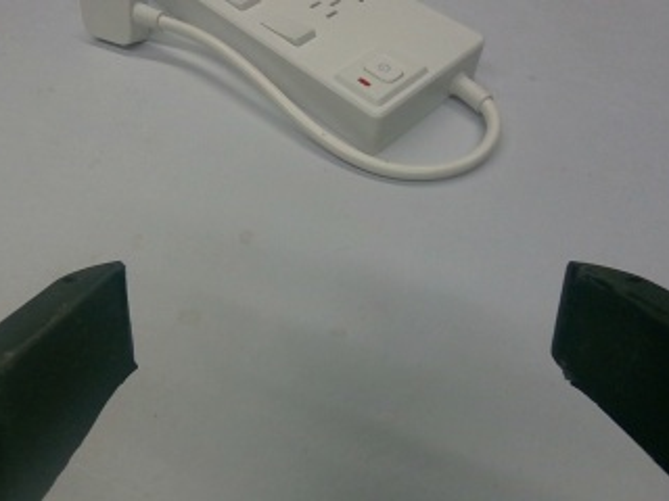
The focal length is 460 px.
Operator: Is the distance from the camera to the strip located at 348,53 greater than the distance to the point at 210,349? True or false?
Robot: True.
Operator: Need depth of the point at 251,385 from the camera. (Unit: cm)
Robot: Depth: 16.1 centimeters.
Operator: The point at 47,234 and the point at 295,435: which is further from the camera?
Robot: Farther: the point at 47,234
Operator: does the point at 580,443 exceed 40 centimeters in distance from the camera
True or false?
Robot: False.
